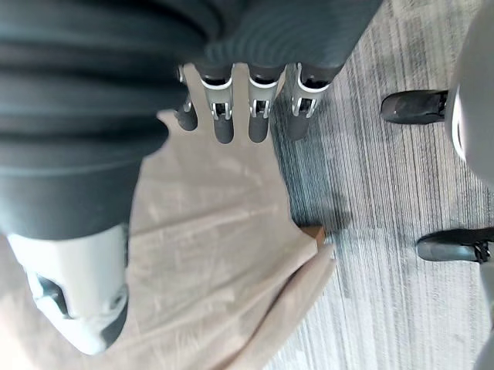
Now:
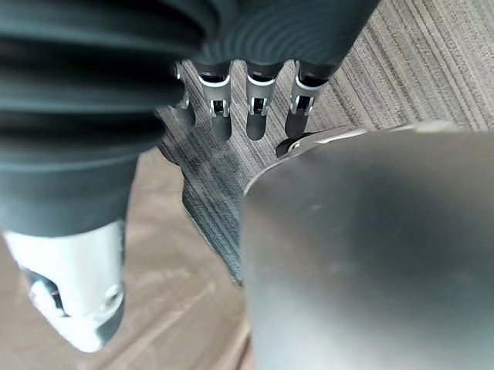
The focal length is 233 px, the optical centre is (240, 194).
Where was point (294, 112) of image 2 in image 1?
on the gripper
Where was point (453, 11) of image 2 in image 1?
out of view
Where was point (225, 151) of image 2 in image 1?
hidden
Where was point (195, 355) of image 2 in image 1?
[243, 260]
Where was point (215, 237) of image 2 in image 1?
hidden
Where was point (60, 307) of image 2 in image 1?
on the gripper
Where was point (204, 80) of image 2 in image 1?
on the gripper
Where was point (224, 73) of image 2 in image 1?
on the gripper
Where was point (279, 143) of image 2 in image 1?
[388, 92]
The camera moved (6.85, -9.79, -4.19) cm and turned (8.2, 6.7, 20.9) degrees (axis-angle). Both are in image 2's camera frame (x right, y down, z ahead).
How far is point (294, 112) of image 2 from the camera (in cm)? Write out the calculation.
Same point in image 1: it moves with the camera, so can't triangulate
Estimated depth ~ 13.8 cm
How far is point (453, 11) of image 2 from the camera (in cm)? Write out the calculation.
Same point in image 1: out of view, so can't triangulate
Estimated depth ~ 54.3 cm
